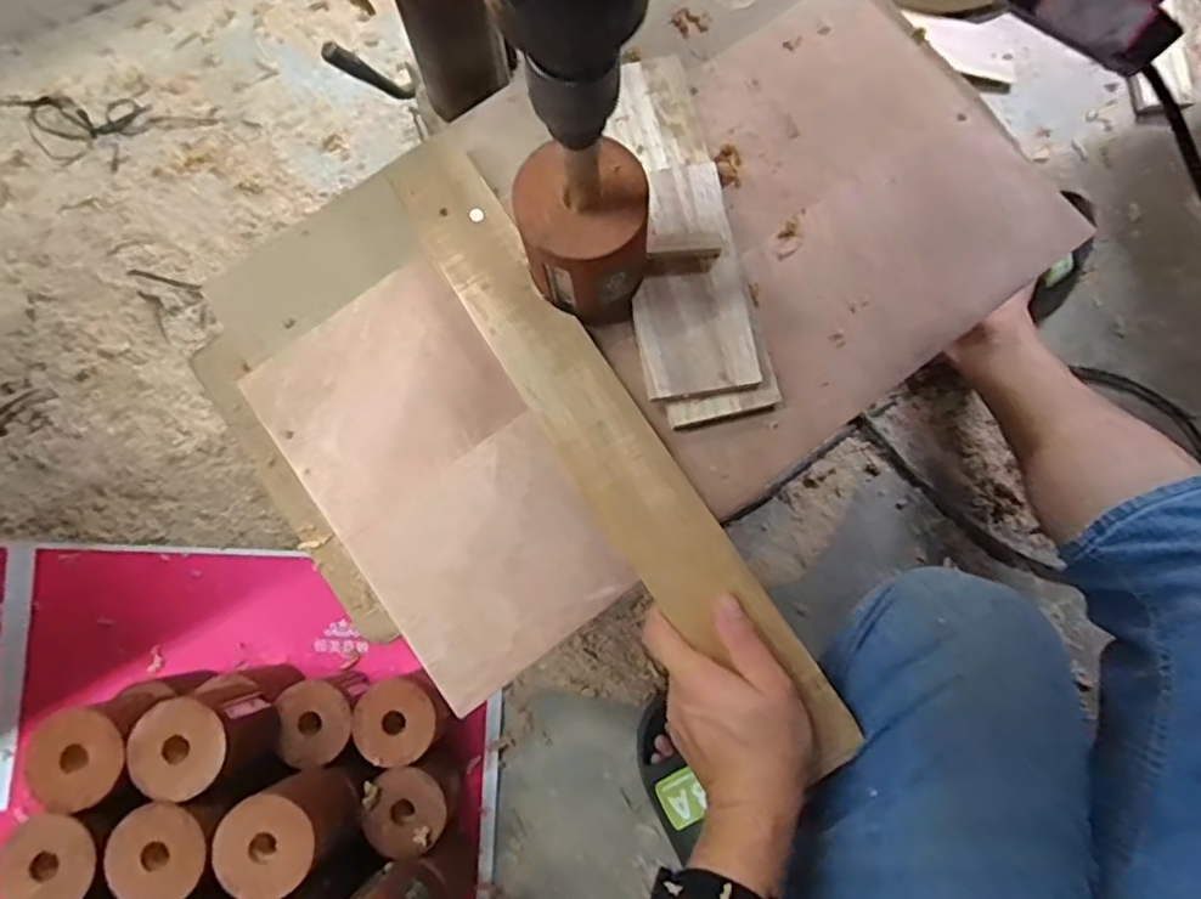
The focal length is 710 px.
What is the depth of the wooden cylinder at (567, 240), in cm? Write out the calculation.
Opposite edges: (603, 138), (603, 324)
Physical span ~ 11.7 cm
Span in pixels = 324 - 138 = 186 px
Distance = focal length * physical span / span in pixels = 710 * 11.7 / 186 = 44.7 cm
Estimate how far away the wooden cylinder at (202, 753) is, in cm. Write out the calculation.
Opposite edges: (132, 782), (261, 697)
Physical span ~ 13.5 cm
Span in pixels = sqrt((261 - 132)**2 + (782 - 697)**2) = 154 px
Distance = focal length * physical span / span in pixels = 710 * 13.5 / 154 = 62.2 cm
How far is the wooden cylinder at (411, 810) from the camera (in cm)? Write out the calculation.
Opposite edges: (448, 750), (384, 857)
Physical span ~ 12.5 cm
Span in pixels = sqrt((448 - 384)**2 + (857 - 750)**2) = 125 px
Distance = focal length * physical span / span in pixels = 710 * 12.5 / 125 = 71.0 cm
